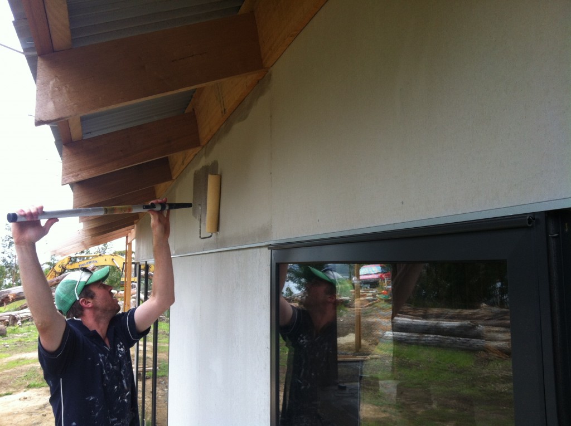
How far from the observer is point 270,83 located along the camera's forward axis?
2.26 metres

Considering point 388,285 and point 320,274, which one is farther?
point 320,274

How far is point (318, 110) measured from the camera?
173 centimetres

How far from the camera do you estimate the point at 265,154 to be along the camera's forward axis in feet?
7.43

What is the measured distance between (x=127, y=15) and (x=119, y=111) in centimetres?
137

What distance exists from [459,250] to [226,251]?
2.04 meters

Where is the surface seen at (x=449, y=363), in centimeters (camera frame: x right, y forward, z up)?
(38, 104, -35)

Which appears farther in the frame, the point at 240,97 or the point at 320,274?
the point at 240,97

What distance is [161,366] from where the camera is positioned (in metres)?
5.70

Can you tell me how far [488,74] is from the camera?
3.08 ft

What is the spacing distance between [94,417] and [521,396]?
2330mm

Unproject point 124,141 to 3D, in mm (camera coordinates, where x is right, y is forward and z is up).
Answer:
(-1295, 3635, 574)

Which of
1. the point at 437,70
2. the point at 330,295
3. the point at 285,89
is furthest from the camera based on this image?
the point at 285,89

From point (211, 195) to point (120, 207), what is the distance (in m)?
0.68

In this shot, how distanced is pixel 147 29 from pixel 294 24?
880 millimetres

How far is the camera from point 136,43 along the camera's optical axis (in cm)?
214

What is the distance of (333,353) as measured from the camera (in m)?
1.61

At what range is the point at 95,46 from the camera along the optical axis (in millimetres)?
2074

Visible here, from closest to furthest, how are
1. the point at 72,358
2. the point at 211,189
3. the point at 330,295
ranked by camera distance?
the point at 330,295
the point at 72,358
the point at 211,189

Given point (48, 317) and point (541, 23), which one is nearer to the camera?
point (541, 23)

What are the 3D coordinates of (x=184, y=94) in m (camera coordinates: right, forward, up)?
(-0.80, 3.56, 0.94)

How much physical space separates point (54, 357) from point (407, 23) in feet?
7.44

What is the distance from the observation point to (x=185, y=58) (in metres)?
2.21
